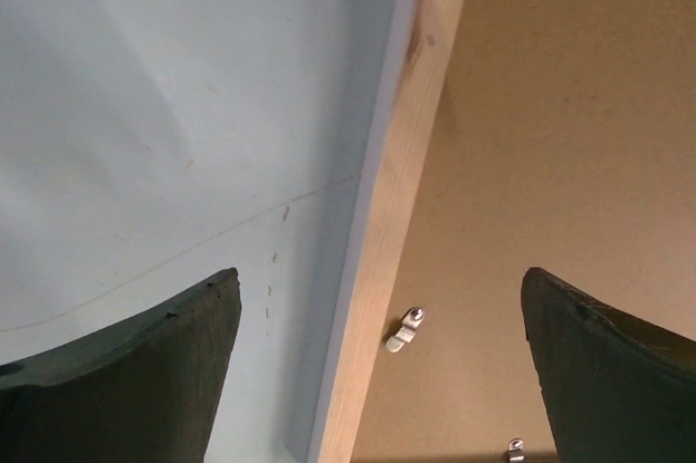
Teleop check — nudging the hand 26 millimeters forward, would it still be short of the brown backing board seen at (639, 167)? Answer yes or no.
yes
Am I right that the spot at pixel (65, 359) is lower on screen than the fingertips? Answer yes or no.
yes
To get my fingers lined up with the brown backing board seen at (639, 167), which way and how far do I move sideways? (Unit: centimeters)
right: 11
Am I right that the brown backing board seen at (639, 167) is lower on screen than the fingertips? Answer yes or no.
no
